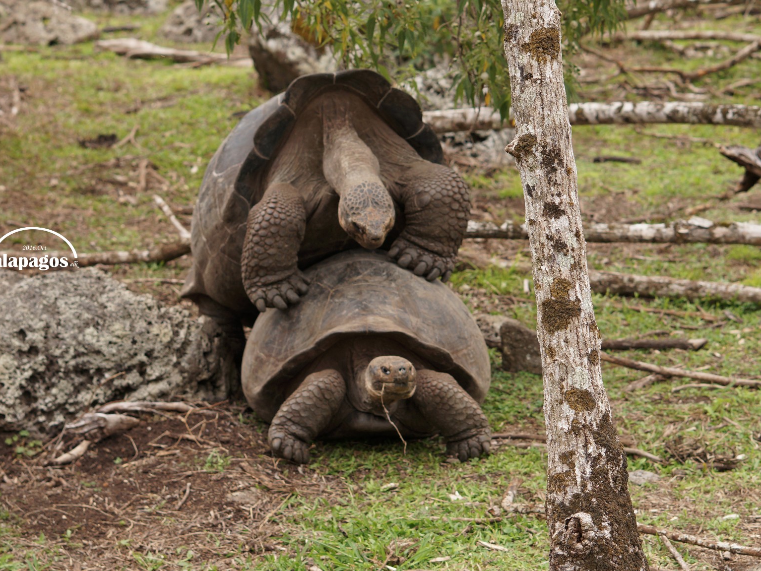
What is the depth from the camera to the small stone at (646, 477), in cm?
662.5
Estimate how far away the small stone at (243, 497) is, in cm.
636.7
